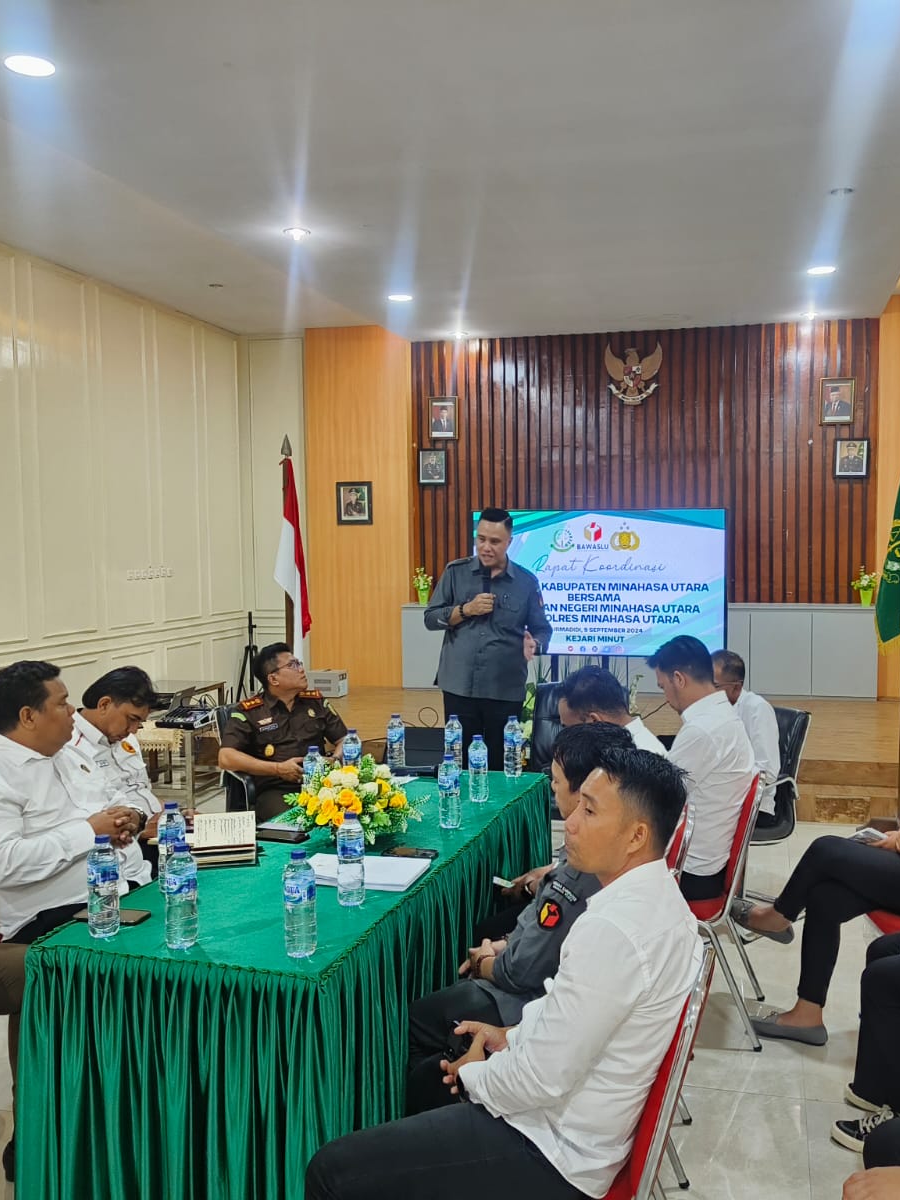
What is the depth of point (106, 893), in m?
2.238
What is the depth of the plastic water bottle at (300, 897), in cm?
216.4
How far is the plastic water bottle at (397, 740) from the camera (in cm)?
459.8
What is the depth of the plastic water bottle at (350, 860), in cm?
250.0
